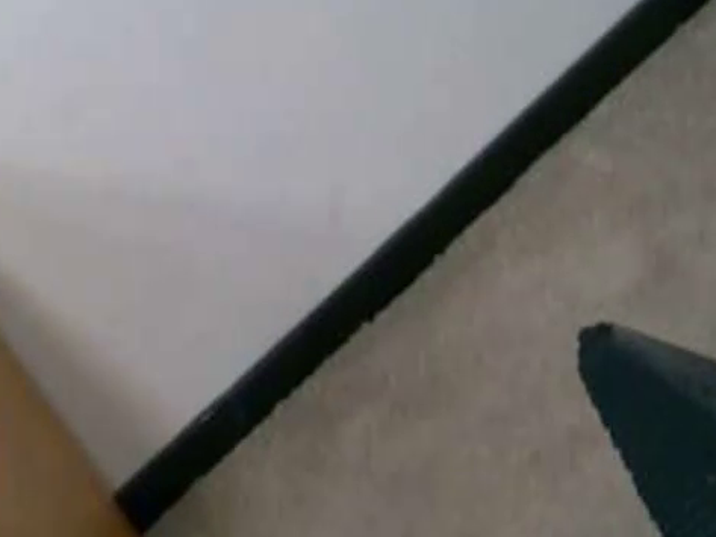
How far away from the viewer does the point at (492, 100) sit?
84.8 cm
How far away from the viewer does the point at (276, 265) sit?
80.3 cm
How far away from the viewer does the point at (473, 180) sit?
86.9 cm
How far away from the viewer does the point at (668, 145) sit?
83.3 cm
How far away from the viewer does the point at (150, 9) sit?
66.3 cm
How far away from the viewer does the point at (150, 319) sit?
76.1 cm
